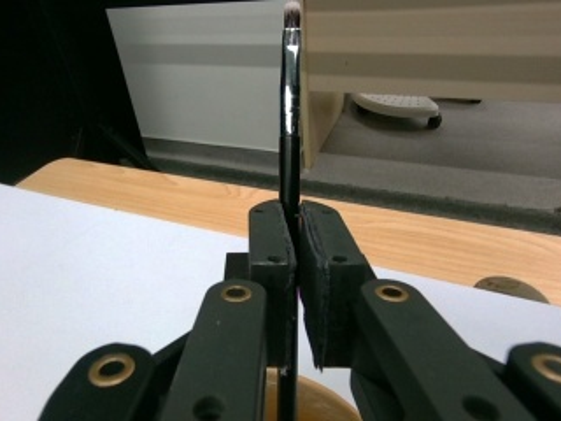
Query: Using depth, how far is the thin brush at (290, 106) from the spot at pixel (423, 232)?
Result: 0.283m
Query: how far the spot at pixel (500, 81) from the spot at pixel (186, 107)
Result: 1.096m
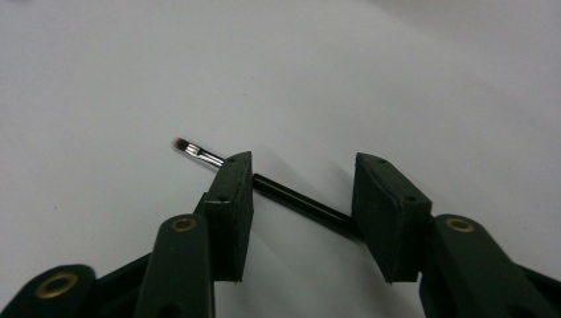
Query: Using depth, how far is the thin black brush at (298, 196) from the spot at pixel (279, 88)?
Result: 0.051m
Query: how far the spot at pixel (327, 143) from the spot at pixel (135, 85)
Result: 0.090m
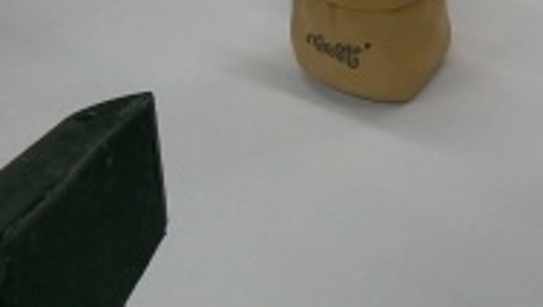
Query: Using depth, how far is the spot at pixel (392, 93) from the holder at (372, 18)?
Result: 0.045m
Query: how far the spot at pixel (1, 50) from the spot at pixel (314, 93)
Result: 0.214m
